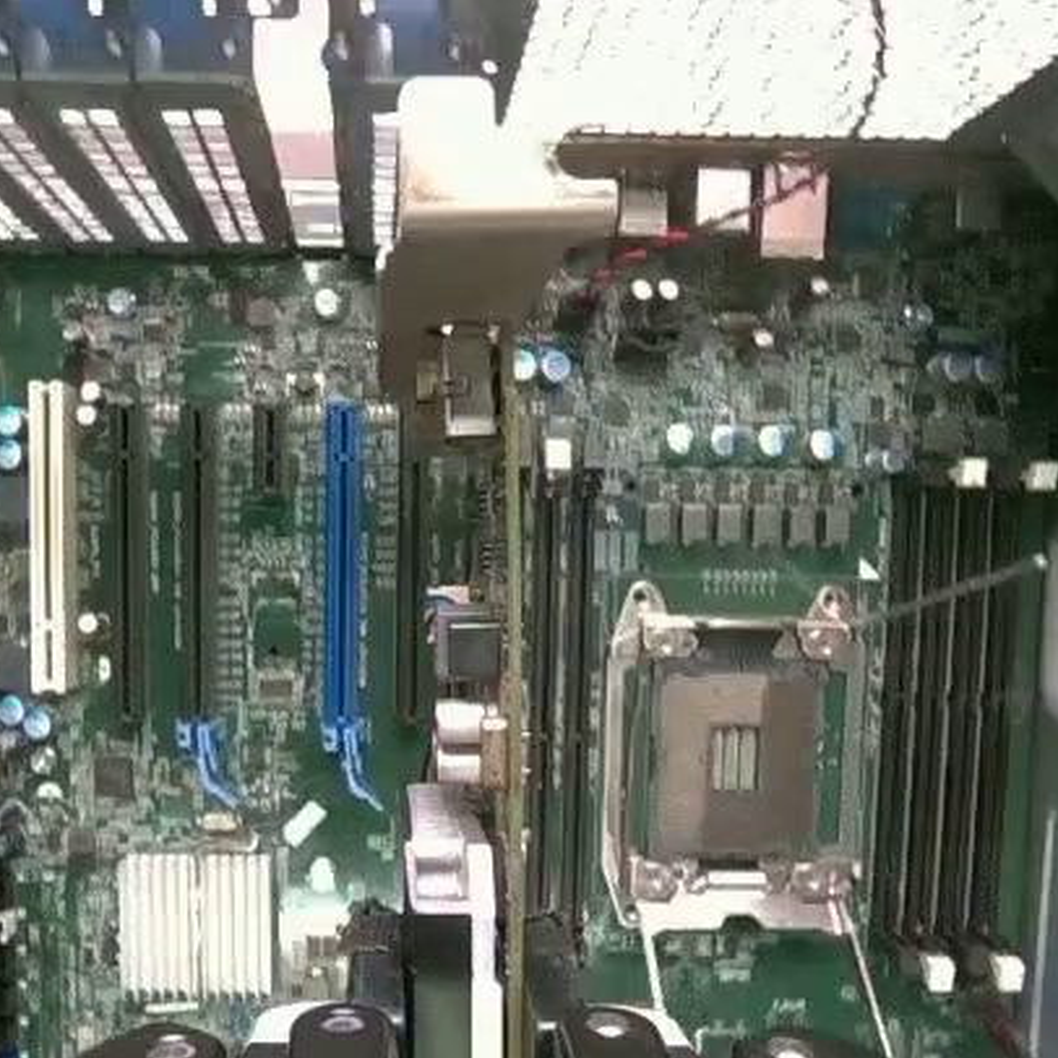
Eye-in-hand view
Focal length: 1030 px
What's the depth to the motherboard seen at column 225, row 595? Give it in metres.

Roughly 0.300 metres.

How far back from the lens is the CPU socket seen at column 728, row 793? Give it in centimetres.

Roughly 30.5 centimetres.

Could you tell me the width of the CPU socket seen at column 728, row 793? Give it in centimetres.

Roughly 7.8 centimetres.

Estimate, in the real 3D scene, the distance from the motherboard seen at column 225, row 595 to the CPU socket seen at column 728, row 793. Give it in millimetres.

Roughly 160 millimetres.

